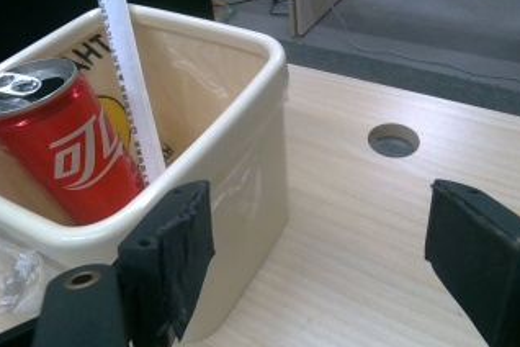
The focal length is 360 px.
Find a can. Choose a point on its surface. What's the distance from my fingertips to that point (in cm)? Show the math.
Where the fingertips would meet: pixel (315, 197), depth ≈ 11.2 cm
Can: pixel (36, 107), depth ≈ 17.6 cm
Ahead = object depth − fingertip depth = 17.6 − 11.2 = 6.4 cm
Right of the fingertips ≈ -13.4 cm
Down from the fingertips ≈ -4.1 cm
Total distance = √(ahead² + right² + down²) = √(6.4² + (-13.4)² + (-4.1)²) = 15.4 cm
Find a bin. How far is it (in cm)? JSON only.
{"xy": [215, 64], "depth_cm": 24.2}
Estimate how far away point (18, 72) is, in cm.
19.8
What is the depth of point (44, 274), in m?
0.181
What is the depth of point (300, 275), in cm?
26.8
